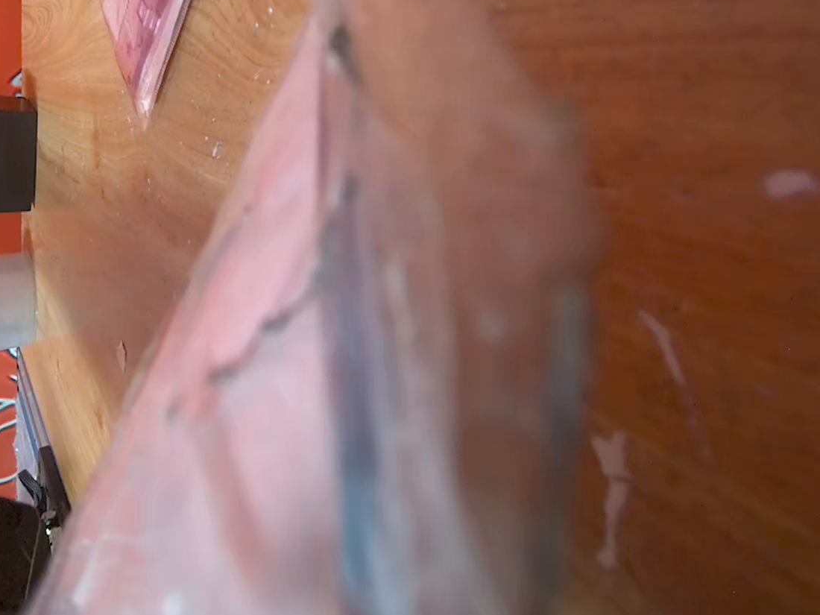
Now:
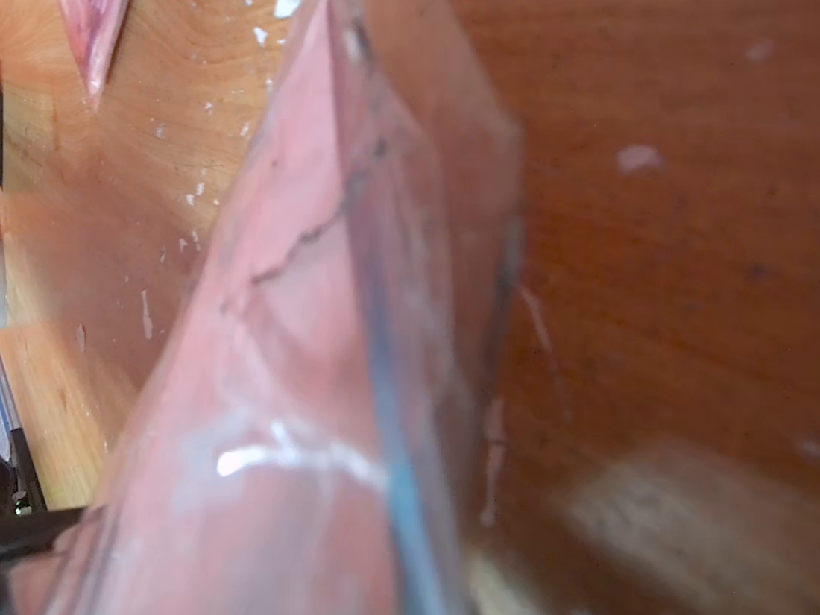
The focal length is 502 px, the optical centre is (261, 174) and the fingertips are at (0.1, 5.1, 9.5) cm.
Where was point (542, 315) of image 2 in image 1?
[672, 346]
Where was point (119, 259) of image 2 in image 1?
[166, 277]
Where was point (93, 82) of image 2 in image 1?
[142, 101]
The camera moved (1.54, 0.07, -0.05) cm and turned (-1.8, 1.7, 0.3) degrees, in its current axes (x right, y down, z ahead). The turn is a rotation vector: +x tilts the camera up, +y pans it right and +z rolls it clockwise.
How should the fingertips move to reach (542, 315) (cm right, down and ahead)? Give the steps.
In image 1: (672, 346)
Lens distortion: small
Corrected for the turn = (672, 346) rotated by (1.8, -1.7, -0.3) degrees = (645, 323)
Shift in x = 645 - 542 = 103 px
Pixels from centre = 645 - 261 = 384 px
Depth = (focal length · move right - pixels from centre · move ahead) / shift = (502 · 1.54 - 384 · (-0.05)) / 103 = (773.08 - (-19.2)) / 103 = 792.28 / 103 = 7.7 cm
Right of the camera ≈ 4.3 cm
Down from the camera ≈ 2.0 cm
From the fingertips = (right, down, depth) - fingertips = (4.3, 2.0, 7.7) - (0.1, 5.1, 9.5) = (4.2, -3.1, -1.8) cm
Between the fingers? no
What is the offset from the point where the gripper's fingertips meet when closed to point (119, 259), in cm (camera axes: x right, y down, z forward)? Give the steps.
In image 1: (166, 277)
Lens distortion: small
Corrected for the turn = (166, 277) rotated by (1.8, -1.7, -0.3) degrees = (152, 262)
Shift in x = 152 - 119 = 33 px
Pixels from centre = 152 - 261 = -109 px
Depth = (focal length · move right - pixels from centre · move ahead) / shift = (502 · 1.54 - (-109) · (-0.05)) / 33 = (773.08 - 5.45) / 33 = 767.63 / 33 = 23.3 cm
Right of the camera ≈ -6.6 cm
Down from the camera ≈ 3.7 cm
From the fingertips = (right, down, depth) - fingertips = (-6.6, 3.7, 23.3) - (0.1, 5.1, 9.5) = (-6.7, -1.4, 13.8) cm
Between the fingers? no
